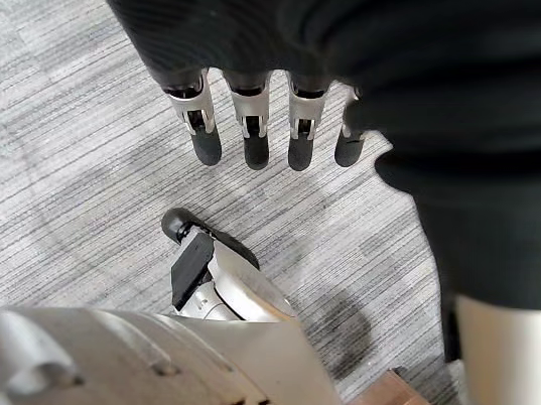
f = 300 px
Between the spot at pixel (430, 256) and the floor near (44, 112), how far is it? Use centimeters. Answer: Approximately 72.3 centimeters.
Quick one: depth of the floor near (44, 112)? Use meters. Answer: Looks like 0.494 meters.
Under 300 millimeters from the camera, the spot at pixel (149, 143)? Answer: no
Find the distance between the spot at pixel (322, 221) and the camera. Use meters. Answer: Around 0.558 meters.
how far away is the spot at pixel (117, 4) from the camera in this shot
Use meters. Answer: Roughly 0.074 meters.
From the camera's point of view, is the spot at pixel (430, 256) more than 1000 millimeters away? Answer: no
